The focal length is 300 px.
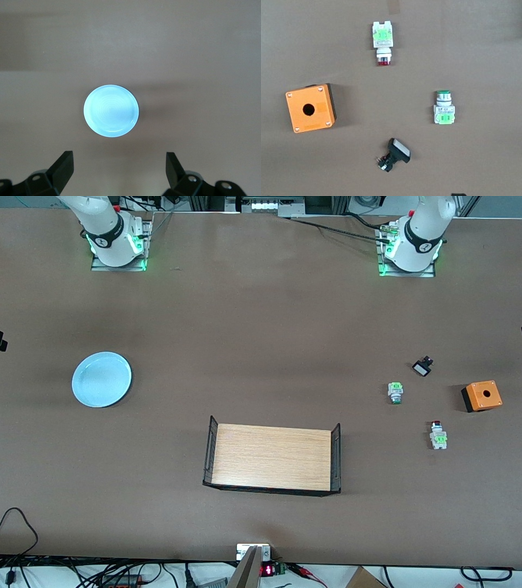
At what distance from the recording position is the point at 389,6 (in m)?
0.58

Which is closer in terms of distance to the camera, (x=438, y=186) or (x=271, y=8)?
(x=271, y=8)

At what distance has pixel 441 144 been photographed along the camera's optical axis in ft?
2.05

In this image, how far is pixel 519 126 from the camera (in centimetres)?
62.3

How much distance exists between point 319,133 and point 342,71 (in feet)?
0.44

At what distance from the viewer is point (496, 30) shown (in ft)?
1.95

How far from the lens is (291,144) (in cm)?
61.5

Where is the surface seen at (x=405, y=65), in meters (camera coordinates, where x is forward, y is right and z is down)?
(0.599, 0.027, -0.065)

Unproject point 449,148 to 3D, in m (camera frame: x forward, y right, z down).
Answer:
(0.625, 0.118, 0.103)

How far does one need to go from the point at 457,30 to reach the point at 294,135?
38.7 centimetres

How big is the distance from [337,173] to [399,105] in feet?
0.62

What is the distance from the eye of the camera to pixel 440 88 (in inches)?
23.91

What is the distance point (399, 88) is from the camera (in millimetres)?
605

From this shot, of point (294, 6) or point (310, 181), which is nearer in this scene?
point (294, 6)

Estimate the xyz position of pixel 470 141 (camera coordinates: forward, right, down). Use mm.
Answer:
(624, 159, 89)

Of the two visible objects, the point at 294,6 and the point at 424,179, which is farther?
the point at 424,179

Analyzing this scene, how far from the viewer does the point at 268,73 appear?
0.59 metres

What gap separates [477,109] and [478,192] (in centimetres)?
17.5

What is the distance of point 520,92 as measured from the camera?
2.012 ft

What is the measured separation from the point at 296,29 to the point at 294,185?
32.0 centimetres

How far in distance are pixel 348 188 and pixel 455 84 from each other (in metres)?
0.30
